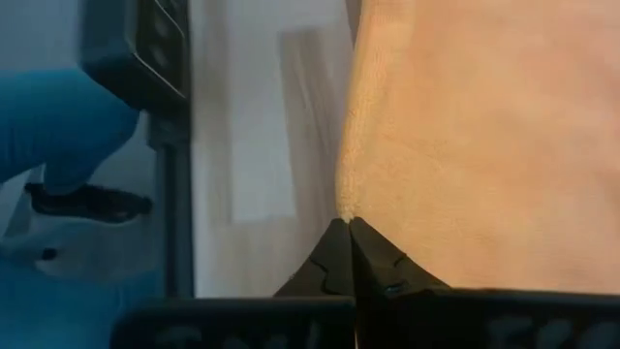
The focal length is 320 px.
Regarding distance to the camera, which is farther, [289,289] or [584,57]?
[584,57]

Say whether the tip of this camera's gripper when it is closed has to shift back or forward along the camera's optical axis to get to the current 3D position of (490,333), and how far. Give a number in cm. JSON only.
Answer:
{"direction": "back", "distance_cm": 7.4}

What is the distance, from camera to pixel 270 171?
0.151 meters

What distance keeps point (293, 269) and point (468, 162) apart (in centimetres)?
9.8

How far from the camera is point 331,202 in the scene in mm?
145

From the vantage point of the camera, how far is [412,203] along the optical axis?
0.477 ft

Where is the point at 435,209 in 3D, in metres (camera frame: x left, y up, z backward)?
(-0.058, -0.016, -0.145)

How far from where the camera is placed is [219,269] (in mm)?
141

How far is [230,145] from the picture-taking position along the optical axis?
15.6cm

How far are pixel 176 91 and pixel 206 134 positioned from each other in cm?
2.5

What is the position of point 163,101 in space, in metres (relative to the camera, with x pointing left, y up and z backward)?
(0.072, 0.037, -0.154)

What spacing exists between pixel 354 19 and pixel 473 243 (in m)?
0.129

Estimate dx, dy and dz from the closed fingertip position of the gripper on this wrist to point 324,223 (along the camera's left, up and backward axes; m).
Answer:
(0.004, -0.003, -0.034)

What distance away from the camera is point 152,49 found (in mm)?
140

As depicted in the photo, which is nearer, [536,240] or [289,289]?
[289,289]

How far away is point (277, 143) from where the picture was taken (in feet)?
0.506

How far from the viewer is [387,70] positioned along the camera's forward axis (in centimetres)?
16.2

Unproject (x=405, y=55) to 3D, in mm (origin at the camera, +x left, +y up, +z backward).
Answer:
(-51, 63, -165)

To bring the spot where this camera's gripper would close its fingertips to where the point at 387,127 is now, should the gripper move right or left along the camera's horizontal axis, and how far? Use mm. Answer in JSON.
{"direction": "right", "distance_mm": 28}

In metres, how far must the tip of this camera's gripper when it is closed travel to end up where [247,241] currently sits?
0.053

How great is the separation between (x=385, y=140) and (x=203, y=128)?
0.298ft

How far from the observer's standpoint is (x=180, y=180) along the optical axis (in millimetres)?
150

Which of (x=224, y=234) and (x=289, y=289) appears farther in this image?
(x=224, y=234)

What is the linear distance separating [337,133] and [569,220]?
114 mm

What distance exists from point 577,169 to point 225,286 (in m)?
0.173
